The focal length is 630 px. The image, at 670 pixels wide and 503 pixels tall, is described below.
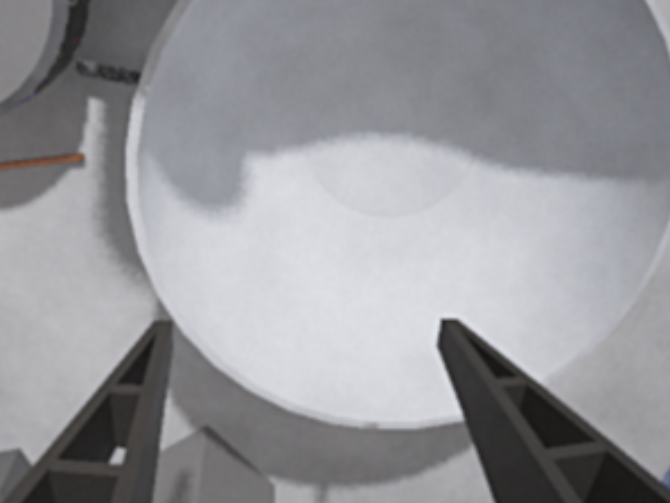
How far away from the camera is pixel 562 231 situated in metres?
0.229

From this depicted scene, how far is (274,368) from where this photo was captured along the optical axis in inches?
8.26

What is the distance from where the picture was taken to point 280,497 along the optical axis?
312 mm

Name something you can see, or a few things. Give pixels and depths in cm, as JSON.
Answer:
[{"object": "bowl", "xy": [407, 143], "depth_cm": 23.3}, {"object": "bolt", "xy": [107, 73], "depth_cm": 20.6}]

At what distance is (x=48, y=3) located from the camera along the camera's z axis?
0.169 metres

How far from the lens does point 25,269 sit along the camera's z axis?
0.801ft

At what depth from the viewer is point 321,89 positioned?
0.221m

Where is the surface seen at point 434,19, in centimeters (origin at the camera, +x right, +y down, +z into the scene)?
(3.7, -8.1, 21.2)

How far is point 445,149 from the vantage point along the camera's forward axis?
0.774ft

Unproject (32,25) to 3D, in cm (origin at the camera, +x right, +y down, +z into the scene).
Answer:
(-9.3, -7.0, 17.1)

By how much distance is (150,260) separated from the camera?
0.576 feet
